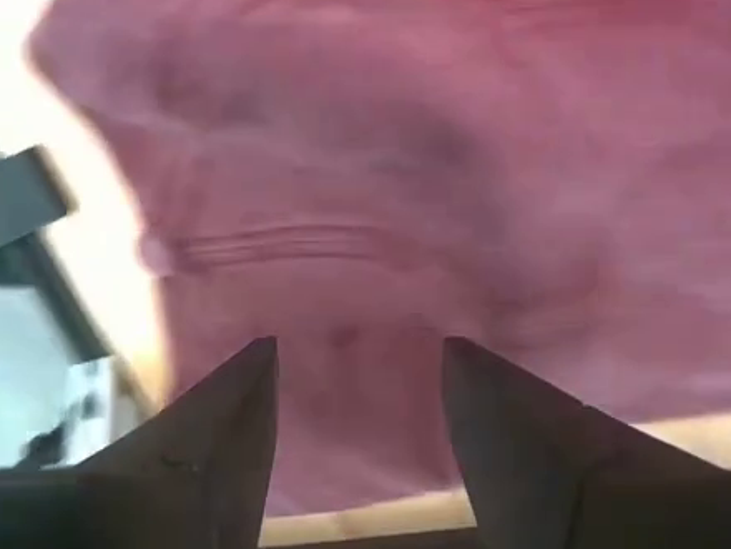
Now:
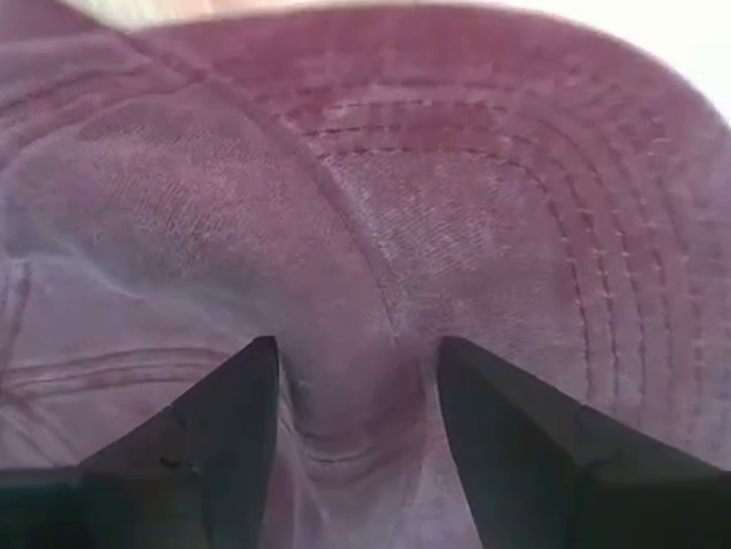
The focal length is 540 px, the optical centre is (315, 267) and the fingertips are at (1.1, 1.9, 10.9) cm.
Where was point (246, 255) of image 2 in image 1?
[439, 120]
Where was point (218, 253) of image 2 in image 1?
[408, 118]
